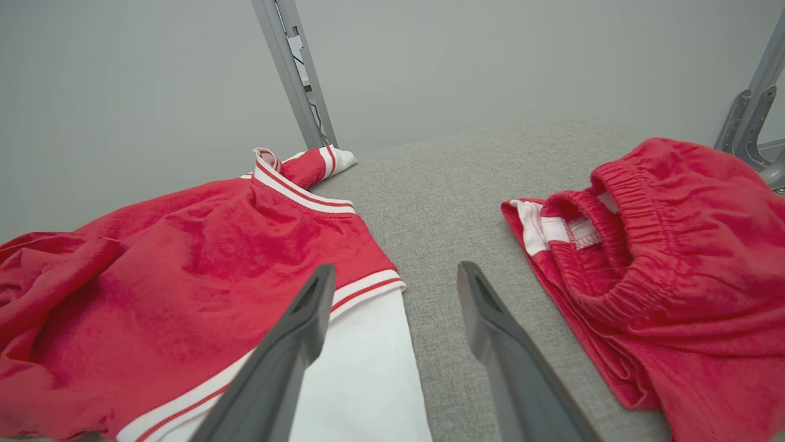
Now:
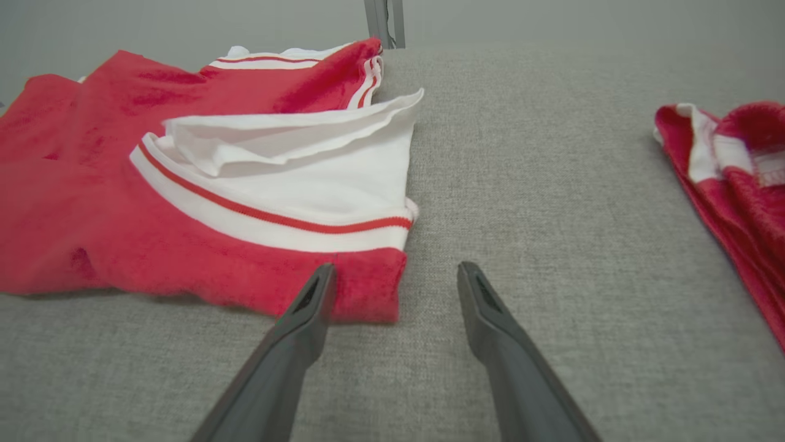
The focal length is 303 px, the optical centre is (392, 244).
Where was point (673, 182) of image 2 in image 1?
[521, 256]
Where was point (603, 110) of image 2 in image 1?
[474, 203]
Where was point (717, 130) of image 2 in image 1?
[541, 214]
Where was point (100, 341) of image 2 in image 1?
out of view
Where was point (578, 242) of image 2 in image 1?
[453, 320]
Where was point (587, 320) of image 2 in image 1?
[461, 382]
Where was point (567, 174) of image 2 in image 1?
[446, 264]
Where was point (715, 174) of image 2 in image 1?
[544, 247]
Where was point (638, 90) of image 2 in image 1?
[500, 179]
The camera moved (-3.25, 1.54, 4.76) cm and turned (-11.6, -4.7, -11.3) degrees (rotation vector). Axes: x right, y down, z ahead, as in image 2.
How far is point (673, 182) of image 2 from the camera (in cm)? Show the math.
Same point in image 1: (521, 256)
Lens distortion: too large to triangulate
Depth ≈ 13.6 cm
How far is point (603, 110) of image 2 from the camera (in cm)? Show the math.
Same point in image 1: (474, 203)
Lens distortion: small
Without the rotation = (474, 203) rotated by (11.6, 4.7, 11.3) degrees = (519, 157)
Disparity in x = 519 - 603 = -84 px
Pixels from centre = 519 - 392 = 127 px
Depth = (focal length · move right - pixels from centre · move ahead) / disparity = (303 · (-3.25) - 127 · 4.76) / (-84) = (-984.75 - 604.52) / (-84) = -1589.27 / (-84) = 18.9 cm
